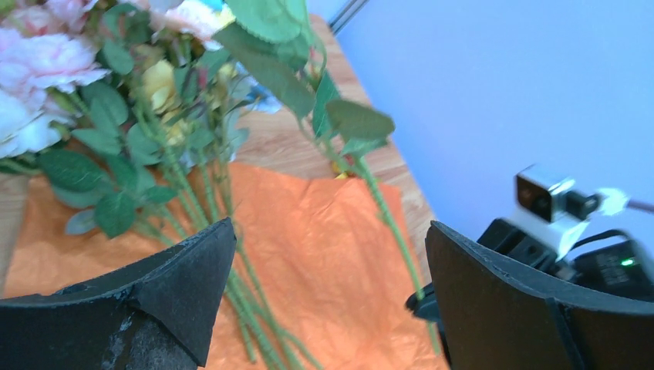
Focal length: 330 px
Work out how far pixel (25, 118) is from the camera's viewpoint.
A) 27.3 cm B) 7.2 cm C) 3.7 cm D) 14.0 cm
A
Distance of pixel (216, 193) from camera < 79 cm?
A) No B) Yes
B
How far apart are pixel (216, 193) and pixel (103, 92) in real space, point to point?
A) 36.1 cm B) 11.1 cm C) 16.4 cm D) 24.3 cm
C
